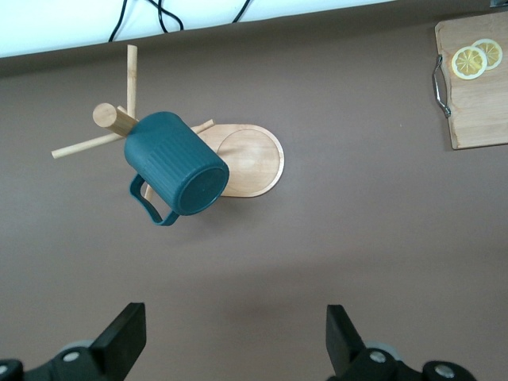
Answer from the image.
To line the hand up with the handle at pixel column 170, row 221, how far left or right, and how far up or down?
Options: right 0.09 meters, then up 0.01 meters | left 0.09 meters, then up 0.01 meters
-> left 0.09 meters, then up 0.01 meters
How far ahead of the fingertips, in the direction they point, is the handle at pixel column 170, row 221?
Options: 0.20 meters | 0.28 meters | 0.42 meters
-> 0.20 meters
